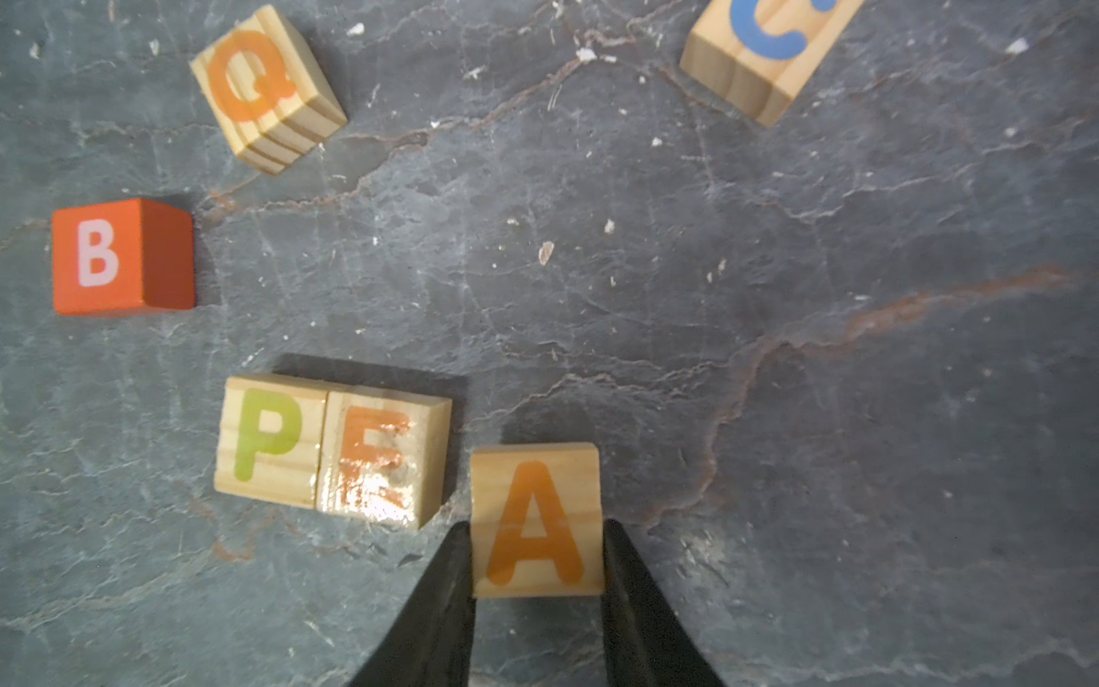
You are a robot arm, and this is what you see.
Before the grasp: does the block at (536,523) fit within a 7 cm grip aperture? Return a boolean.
True
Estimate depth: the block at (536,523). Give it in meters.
0.092 m from the camera.
